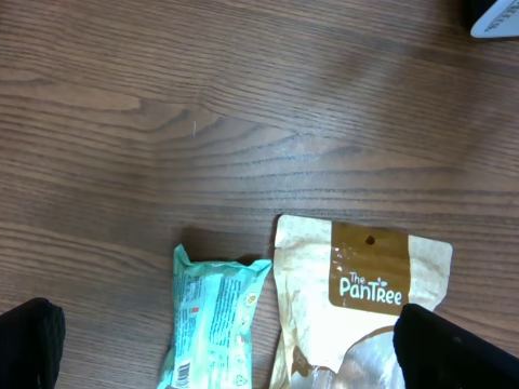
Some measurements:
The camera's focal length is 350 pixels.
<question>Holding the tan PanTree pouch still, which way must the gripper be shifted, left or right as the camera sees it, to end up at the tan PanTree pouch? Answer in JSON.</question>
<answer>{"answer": "right"}</answer>
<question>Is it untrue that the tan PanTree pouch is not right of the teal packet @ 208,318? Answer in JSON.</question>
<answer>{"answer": "yes"}</answer>
